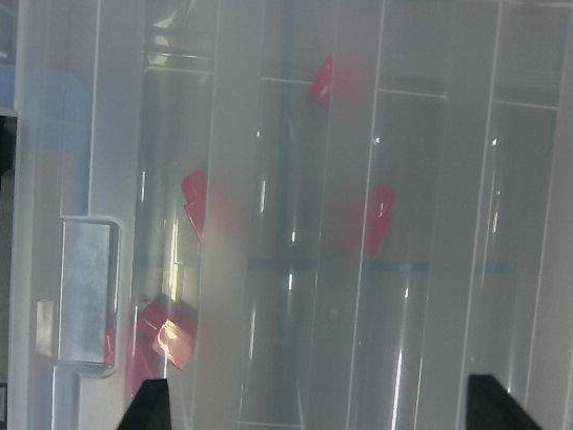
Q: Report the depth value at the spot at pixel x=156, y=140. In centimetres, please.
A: 42 cm.
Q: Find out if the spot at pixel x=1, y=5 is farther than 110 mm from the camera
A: Yes.
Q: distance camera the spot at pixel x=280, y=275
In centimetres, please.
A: 43 cm.
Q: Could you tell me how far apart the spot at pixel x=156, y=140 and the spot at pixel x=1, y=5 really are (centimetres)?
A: 18 cm.
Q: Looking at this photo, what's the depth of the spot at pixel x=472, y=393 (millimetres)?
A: 141 mm.
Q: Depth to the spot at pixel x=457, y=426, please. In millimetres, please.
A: 447 mm.
